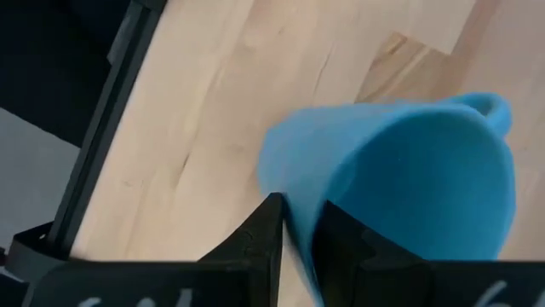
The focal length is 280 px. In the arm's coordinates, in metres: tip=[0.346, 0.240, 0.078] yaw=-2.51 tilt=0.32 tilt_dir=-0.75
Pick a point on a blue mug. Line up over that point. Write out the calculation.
Blue mug: at (407, 162)
Going straight down, the gripper lands at: (296, 203)
Error right in the picture ~ 0.055 m
Error up in the picture ~ 0.014 m
Picture right, in the arm's axes = (cos(yaw), sin(yaw)) = (cos(-2.51), sin(-2.51)) = (-0.807, -0.590)
Picture up, in the arm's axes = (-sin(yaw), cos(yaw)) = (0.590, -0.807)
Move = error right * picture right + error up * picture up = 0.055 * (-0.807, -0.590) + 0.014 * (0.590, -0.807) = (-0.036, -0.044) m
Goal = tip + move = (0.346, 0.240) + (-0.036, -0.044) = (0.310, 0.196) m
Distance to move = sqrt((-0.036)**2 + (-0.044)**2) = 0.057 m
Lined up to begin with (within 0.02 m)? 0.057 >= 0.02, so no
